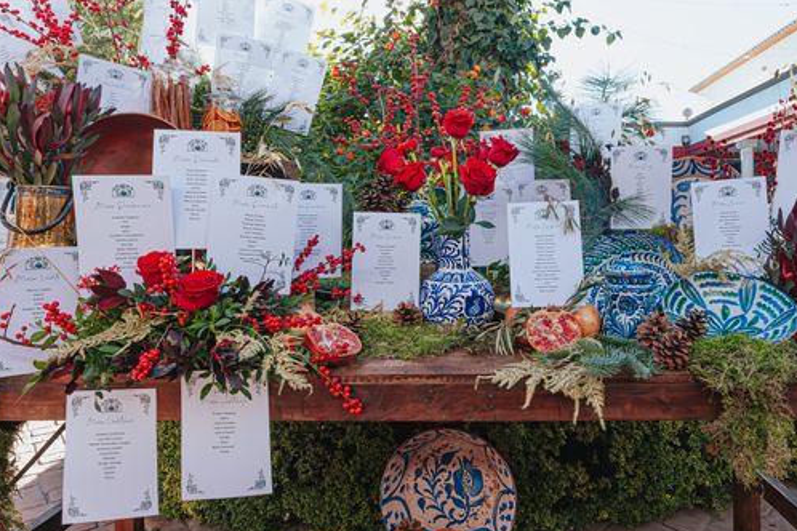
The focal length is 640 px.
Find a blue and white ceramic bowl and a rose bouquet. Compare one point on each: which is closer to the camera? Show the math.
Blue and white ceramic bowl: pixel (450, 490), depth ~ 136.0 cm
Rose bouquet: pixel (448, 170), depth ~ 123.4 cm
Compare the depths: 123.4 < 136.0
Closer to the camera: rose bouquet
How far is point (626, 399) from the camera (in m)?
0.928
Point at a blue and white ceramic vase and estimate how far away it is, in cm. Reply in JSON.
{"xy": [456, 287], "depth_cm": 114.8}
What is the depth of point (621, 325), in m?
1.055
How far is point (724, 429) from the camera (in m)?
0.905
